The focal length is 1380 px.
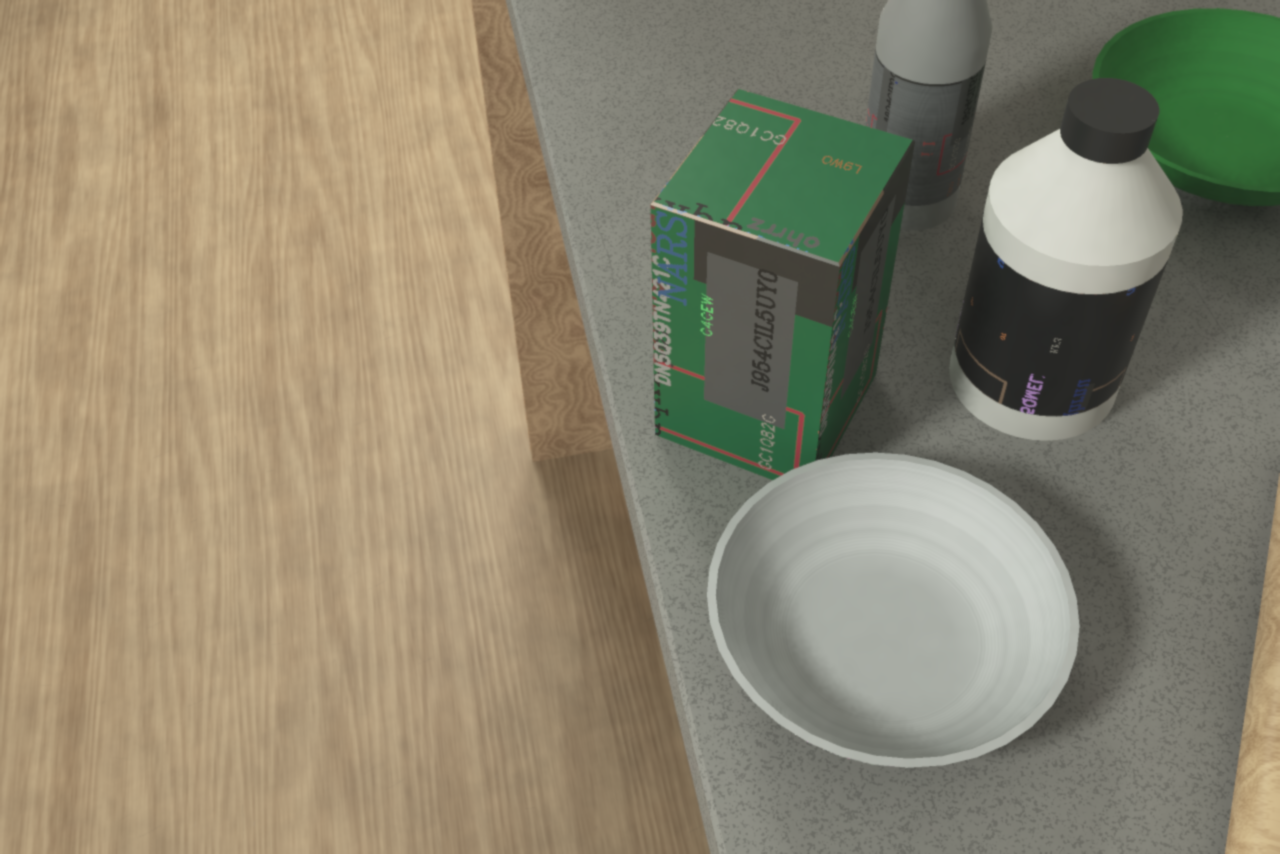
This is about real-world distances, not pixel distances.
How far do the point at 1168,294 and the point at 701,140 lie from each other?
0.802ft

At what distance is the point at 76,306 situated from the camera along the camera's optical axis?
5.322ft

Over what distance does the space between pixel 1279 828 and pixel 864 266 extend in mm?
220

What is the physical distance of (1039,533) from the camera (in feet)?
1.602

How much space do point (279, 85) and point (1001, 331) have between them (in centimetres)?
156.3

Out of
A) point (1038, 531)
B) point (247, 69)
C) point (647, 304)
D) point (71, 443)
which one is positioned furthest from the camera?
point (247, 69)

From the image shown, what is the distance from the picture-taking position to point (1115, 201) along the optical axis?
1.549ft

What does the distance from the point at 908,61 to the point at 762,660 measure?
0.835 ft

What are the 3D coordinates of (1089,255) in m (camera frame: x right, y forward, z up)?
(0.155, 0.477, 0.059)

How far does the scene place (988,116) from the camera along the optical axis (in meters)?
0.681

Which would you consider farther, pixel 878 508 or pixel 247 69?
pixel 247 69

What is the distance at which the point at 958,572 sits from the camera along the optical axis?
505mm

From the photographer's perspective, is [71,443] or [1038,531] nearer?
[1038,531]

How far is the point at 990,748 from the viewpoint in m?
0.437

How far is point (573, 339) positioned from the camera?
1.330 m

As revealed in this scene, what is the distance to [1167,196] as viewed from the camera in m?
0.484

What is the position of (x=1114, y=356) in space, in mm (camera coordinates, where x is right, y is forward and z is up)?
(178, 519, 26)
